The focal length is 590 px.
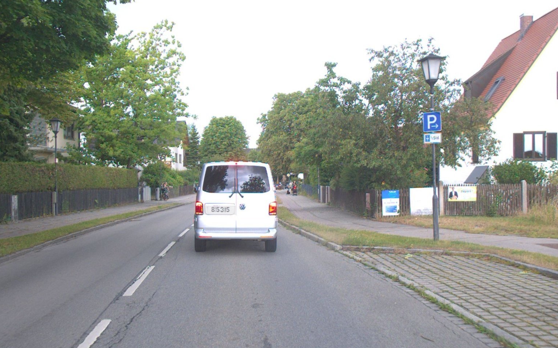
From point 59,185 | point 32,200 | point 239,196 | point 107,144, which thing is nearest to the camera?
point 239,196

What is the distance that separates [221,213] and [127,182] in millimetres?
28188

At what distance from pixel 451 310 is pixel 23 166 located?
2011 cm

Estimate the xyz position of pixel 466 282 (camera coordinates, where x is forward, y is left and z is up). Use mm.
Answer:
(9033, -2855, -1583)

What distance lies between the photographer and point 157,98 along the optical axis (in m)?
38.7

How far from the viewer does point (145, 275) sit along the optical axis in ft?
32.8

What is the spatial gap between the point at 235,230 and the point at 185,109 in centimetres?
3104

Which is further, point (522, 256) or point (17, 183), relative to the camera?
point (17, 183)

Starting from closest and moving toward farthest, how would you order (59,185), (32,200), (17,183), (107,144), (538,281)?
(538,281)
(17,183)
(32,200)
(59,185)
(107,144)

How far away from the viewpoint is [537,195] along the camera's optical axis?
20.7 m

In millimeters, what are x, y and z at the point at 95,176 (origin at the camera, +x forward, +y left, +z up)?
(31892, 10073, -114)

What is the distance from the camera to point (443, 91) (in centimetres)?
2003

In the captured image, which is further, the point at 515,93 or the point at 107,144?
the point at 107,144

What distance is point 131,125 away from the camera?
38532mm

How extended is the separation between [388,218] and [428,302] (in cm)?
1289

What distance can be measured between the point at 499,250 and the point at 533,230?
4.81 metres

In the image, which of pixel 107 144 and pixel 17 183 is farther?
pixel 107 144

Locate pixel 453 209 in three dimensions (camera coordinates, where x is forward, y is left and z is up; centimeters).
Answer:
(2110, -621, -122)

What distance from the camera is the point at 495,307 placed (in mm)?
7190

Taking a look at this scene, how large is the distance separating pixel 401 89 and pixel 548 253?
30.3 feet

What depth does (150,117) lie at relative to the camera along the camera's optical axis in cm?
3851

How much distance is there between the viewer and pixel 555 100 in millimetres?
27963

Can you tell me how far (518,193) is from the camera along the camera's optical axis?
2134 centimetres
